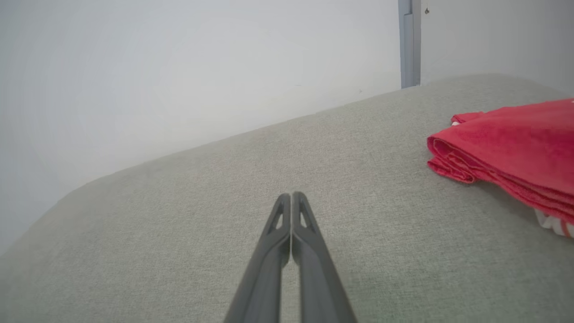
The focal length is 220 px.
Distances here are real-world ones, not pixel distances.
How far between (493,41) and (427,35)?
173mm

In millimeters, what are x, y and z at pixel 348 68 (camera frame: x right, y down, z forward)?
(159, -239, 568)

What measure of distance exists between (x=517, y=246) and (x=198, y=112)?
0.680 meters

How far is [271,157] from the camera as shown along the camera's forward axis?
0.337 metres

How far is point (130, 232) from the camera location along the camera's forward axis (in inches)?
12.05

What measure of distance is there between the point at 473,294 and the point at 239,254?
0.190 metres

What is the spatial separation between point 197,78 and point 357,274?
0.598m

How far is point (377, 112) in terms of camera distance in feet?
1.181

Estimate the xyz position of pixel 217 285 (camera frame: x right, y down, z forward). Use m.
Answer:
(-0.065, 0.118, 0.204)

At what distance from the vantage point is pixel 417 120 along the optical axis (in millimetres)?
304

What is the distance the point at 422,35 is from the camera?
1.706 ft

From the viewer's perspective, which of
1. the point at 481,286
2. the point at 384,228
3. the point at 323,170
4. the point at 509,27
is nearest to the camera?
the point at 481,286

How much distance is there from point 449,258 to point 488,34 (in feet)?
2.084

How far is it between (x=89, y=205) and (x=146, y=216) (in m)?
0.232

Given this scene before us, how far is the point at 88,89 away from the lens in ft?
1.970

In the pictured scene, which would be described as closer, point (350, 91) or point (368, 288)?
point (368, 288)

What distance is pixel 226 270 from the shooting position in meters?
0.212

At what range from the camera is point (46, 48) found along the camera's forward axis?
1.750ft

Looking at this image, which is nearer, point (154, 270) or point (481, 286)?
point (481, 286)

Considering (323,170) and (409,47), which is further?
(409,47)

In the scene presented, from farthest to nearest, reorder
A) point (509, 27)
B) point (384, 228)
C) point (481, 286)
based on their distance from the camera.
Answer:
point (509, 27) → point (384, 228) → point (481, 286)

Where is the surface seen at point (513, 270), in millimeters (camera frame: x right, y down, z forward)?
(152, 74, 140)

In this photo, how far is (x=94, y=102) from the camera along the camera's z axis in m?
0.623
